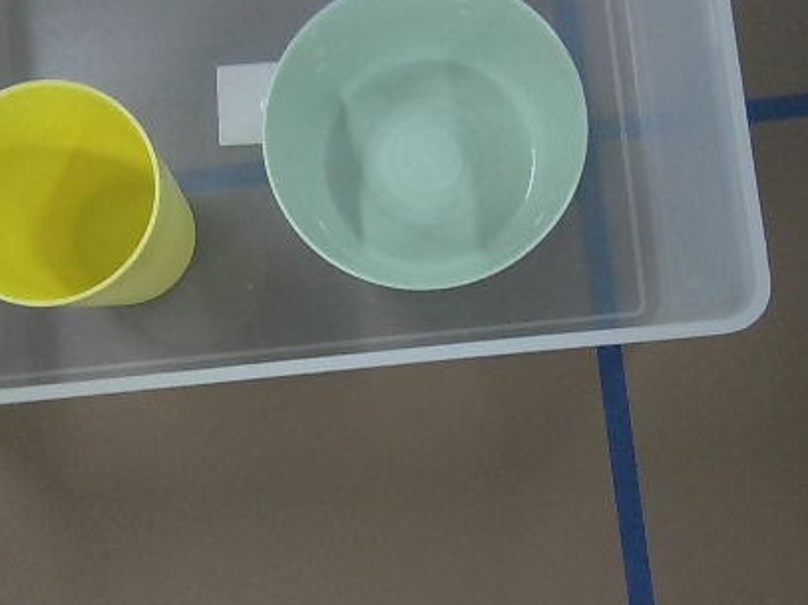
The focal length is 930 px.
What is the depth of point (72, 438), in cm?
38.3
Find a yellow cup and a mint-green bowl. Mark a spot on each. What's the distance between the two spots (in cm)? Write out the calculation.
Yellow cup: pixel (60, 209), depth ≈ 37.4 cm
Mint-green bowl: pixel (426, 120), depth ≈ 38.4 cm
Offset across the image ≈ 15.3 cm
Depth offset = 38.4 - 37.4 = 1.0 cm
Straight-line distance = √(offset across the image² + depth offset²) = √(15.3² + 1.0²) = 15.3 cm
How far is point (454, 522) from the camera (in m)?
0.37
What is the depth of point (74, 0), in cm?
39.9
